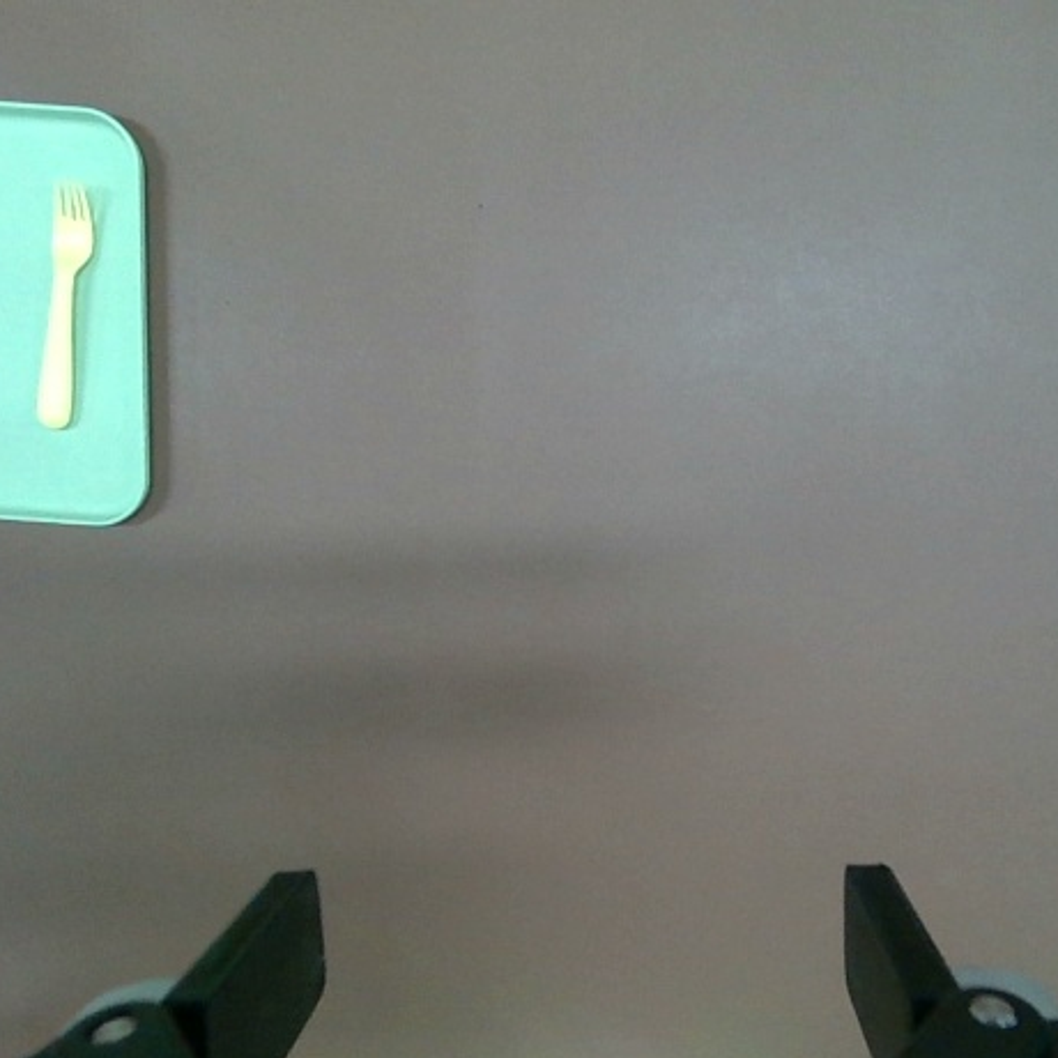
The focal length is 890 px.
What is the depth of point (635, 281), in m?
0.568
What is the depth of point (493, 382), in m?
0.582
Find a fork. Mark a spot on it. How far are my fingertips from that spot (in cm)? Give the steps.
Where the fingertips would meet: pixel (584, 879), depth ≈ 16.4 cm
Fork: pixel (72, 242), depth ≈ 56.9 cm
Ahead = object depth - fingertip depth = 56.9 - 16.4 = 40.5 cm
Right of the fingertips ≈ -35.7 cm
Down from the fingertips ≈ -26.2 cm
Distance = √(ahead² + right² + down²) = √(40.5² + (-35.7)² + (-26.2)²) = 60.0 cm
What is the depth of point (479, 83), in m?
0.550
